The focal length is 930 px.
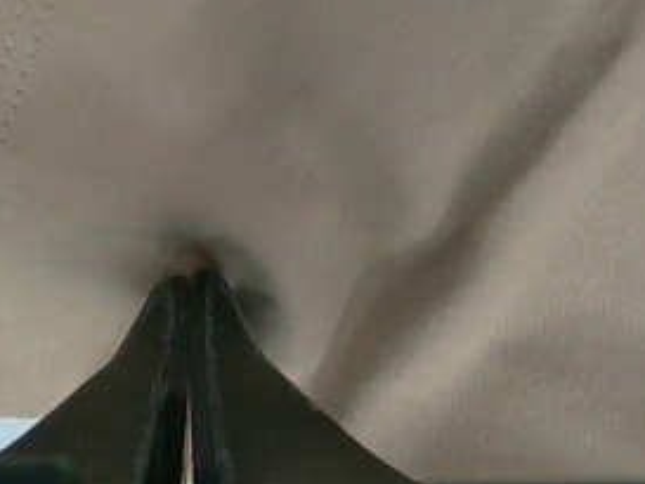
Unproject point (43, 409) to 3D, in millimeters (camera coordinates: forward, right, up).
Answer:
(165, -51, -30)

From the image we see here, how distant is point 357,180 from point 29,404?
73 mm

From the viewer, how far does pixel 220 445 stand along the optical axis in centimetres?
8.5

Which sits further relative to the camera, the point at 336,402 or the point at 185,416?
the point at 336,402

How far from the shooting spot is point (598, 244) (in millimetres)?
151

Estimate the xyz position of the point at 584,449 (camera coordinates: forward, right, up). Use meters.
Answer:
(0.172, 0.045, -0.036)

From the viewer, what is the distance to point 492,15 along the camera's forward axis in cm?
13.0

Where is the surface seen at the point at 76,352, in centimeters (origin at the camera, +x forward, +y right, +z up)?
(15.9, -4.3, -1.9)

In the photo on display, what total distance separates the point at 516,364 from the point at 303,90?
0.061 m

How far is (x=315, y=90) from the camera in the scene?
0.135m

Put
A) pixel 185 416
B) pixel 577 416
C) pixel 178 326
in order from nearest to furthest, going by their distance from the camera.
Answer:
pixel 185 416 → pixel 178 326 → pixel 577 416

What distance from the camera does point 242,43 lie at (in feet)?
0.427

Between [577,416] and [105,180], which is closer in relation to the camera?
[105,180]

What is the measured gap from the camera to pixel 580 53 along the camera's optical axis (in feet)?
0.436

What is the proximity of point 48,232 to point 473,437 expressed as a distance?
82 millimetres

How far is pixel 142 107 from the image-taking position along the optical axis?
0.441 feet

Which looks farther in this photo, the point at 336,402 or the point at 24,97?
the point at 336,402

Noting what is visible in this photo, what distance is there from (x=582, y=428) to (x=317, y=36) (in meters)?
0.086

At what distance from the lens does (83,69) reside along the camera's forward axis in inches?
5.16

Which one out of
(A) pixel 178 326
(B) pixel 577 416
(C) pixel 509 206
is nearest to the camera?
(A) pixel 178 326

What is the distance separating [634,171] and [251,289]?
0.061 meters

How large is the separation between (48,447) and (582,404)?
0.109 metres

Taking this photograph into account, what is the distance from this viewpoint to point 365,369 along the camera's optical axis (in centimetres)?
16.2
